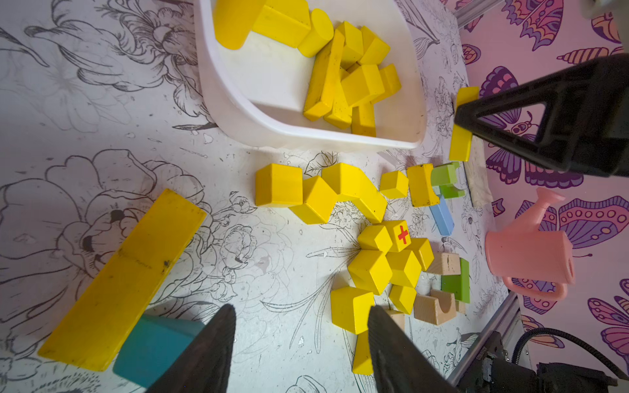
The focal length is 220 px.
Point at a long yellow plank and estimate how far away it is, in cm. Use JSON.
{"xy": [86, 340], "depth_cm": 11.0}
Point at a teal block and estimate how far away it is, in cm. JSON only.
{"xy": [160, 337], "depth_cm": 12.7}
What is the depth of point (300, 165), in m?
0.223
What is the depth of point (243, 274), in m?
0.174
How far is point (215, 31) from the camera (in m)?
0.178
